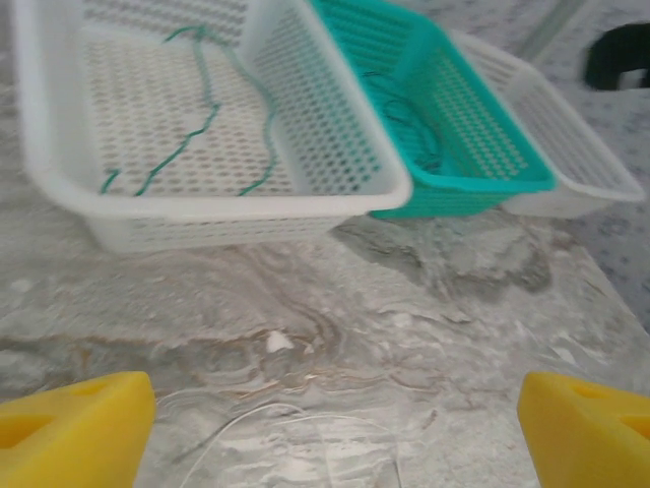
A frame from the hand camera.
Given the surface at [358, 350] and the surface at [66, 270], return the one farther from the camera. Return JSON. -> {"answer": "surface at [358, 350]"}
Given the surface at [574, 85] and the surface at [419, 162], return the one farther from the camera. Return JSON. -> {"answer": "surface at [574, 85]"}
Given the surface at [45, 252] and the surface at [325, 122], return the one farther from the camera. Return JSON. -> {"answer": "surface at [325, 122]"}
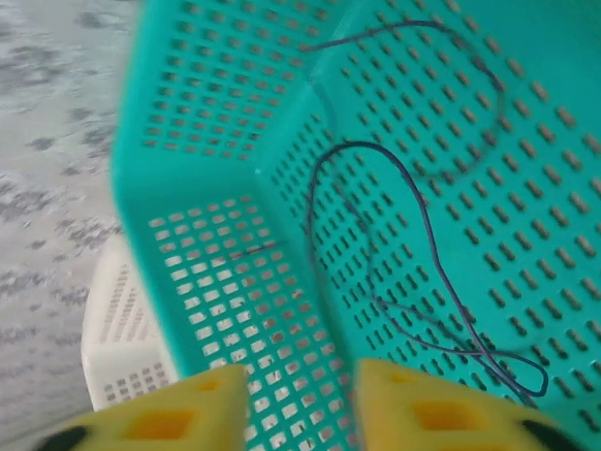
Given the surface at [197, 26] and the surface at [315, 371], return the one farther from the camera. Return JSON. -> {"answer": "surface at [315, 371]"}
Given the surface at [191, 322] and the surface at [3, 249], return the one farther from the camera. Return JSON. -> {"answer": "surface at [3, 249]"}
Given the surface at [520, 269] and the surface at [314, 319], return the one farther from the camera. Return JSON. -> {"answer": "surface at [314, 319]"}
